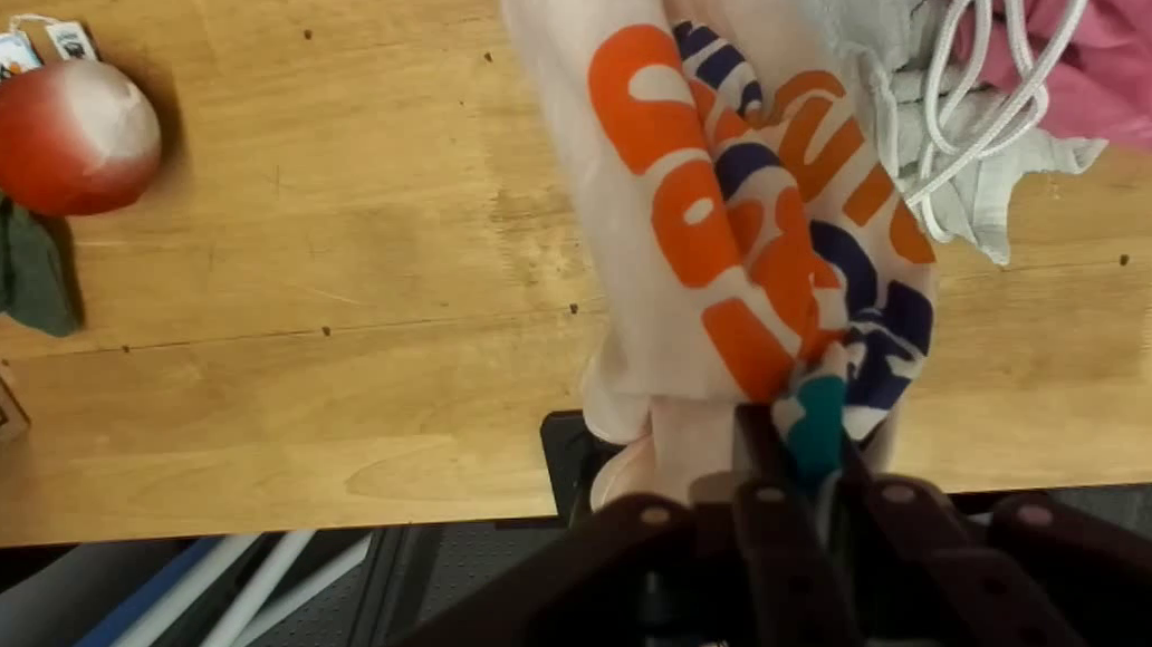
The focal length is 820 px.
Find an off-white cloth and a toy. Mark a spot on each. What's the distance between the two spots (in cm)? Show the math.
Off-white cloth: pixel (988, 193), depth ~ 39.4 cm
Toy: pixel (68, 143), depth ~ 38.7 cm
Difference across the image ~ 43.8 cm
Depth difference = 39.4 - 38.7 = 0.7 cm
Total distance = sqrt(difference across the image**2 + depth difference**2) = sqrt(43.8**2 + 0.7**2) = 43.8 cm
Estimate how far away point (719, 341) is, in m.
0.166
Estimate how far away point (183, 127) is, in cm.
44.5
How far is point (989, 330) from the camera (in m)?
0.460
